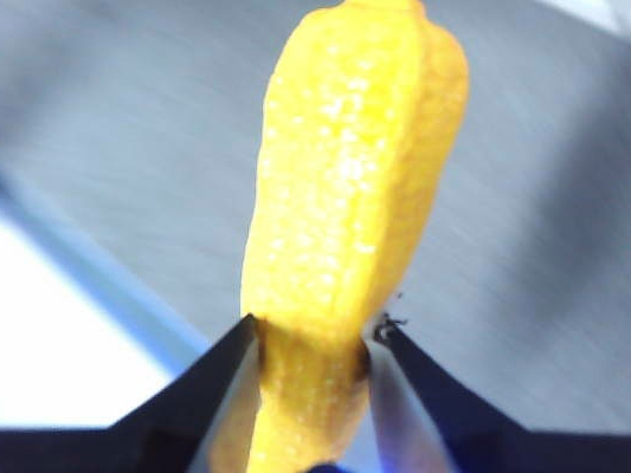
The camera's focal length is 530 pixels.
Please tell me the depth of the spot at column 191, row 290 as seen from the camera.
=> Looks like 36 cm.
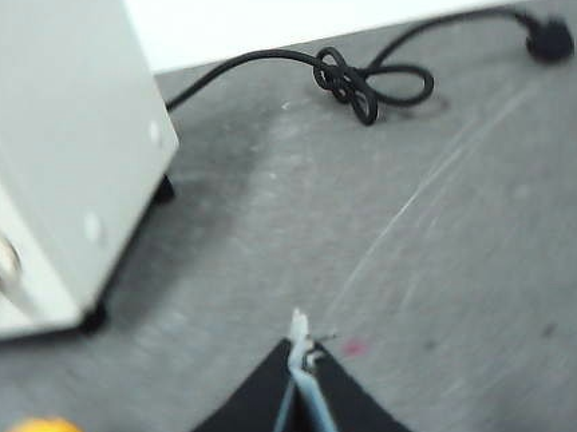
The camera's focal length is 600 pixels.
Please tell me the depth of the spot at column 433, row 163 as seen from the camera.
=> Looks like 42 cm.
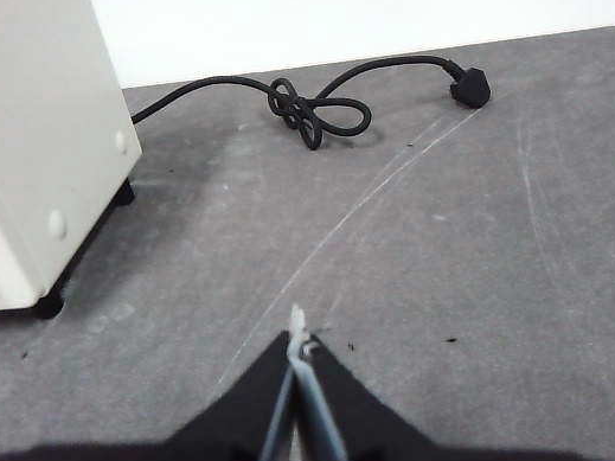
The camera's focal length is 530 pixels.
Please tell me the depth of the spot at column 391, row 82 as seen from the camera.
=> Looks like 62 cm.
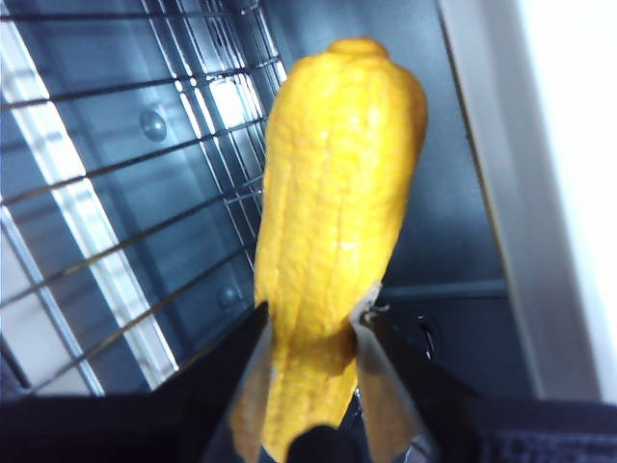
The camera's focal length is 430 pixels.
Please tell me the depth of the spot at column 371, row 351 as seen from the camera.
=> Looks like 10 cm.
